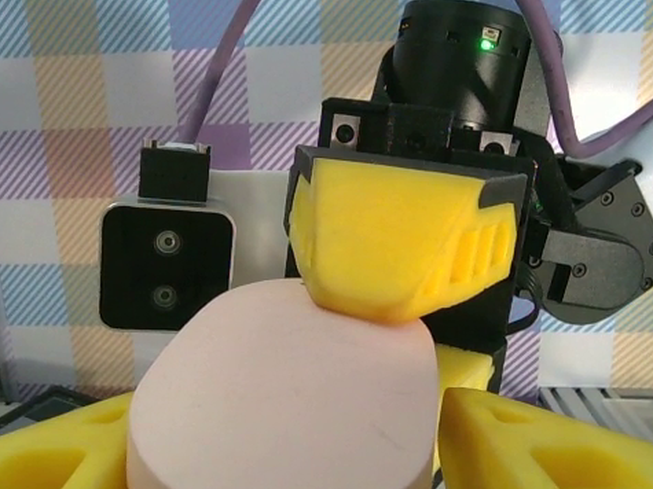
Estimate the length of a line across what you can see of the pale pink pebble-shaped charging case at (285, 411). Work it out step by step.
True size ≈ 3.8 cm
Edges: (131, 411), (436, 411)
Apparent size = 436 − 131 = 305 px
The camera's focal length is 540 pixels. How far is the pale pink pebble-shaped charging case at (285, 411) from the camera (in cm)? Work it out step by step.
Distance from the camera = focal length × true size / apparent size = 540 × 3.8 / 305 = 6.7 cm
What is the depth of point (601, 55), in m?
0.59
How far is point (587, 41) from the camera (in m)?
0.59
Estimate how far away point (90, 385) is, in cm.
74.8
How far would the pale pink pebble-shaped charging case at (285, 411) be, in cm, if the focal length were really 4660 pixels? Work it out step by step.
Distance from the camera = focal length × true size / apparent size = 4660 × 3.8 / 305 = 58.1 cm
